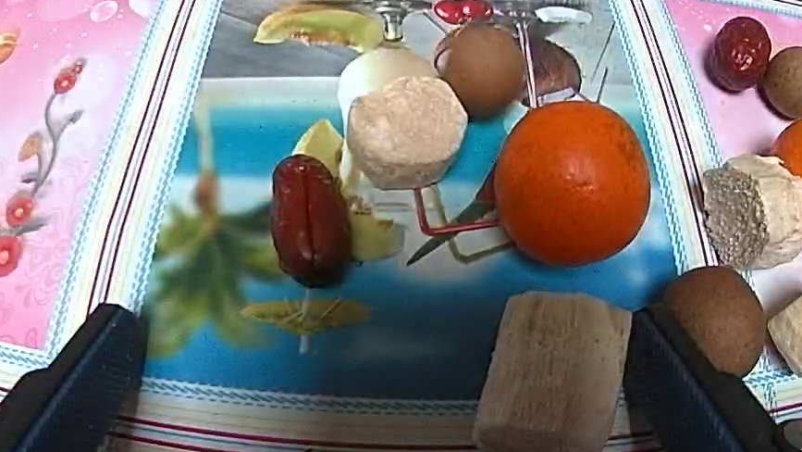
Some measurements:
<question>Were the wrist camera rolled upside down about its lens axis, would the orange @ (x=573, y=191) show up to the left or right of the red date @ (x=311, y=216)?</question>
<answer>left</answer>
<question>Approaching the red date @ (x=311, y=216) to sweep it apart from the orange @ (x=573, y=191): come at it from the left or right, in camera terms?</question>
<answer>right</answer>
